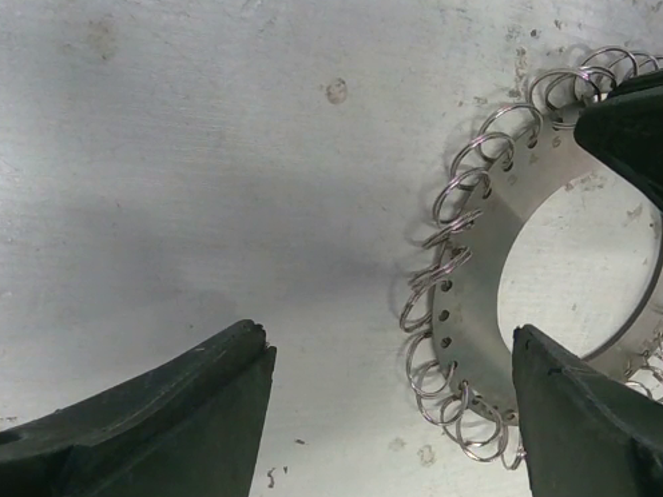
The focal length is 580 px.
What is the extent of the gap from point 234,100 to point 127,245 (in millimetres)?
47

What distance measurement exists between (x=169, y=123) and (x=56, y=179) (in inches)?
1.16

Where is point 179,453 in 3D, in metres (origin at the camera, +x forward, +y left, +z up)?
(0.098, 0.025, -0.034)

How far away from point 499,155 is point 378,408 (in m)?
0.099

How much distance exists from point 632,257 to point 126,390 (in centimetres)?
20.5

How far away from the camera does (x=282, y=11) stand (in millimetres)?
151

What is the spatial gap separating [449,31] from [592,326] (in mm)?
140

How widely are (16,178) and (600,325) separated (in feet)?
0.705

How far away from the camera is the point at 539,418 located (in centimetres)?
11.0

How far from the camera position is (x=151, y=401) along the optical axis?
94 millimetres

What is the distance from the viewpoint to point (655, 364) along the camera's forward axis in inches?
10.18

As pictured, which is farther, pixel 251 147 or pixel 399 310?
pixel 399 310

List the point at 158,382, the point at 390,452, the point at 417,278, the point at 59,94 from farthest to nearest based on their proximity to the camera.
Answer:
the point at 390,452
the point at 417,278
the point at 59,94
the point at 158,382

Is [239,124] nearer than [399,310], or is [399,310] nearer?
[239,124]

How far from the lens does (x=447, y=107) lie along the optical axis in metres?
0.176

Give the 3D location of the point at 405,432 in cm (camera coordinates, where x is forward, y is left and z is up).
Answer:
(21.7, -2.9, -7.0)

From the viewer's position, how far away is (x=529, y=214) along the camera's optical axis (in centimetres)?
20.0

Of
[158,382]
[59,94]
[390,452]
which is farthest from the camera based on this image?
[390,452]

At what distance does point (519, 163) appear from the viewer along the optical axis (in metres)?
0.191

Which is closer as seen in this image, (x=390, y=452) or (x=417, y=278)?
(x=417, y=278)

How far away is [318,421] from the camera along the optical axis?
20.1 centimetres

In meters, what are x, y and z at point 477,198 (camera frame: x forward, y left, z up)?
(0.190, -0.049, 0.017)

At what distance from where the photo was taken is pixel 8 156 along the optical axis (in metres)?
0.143
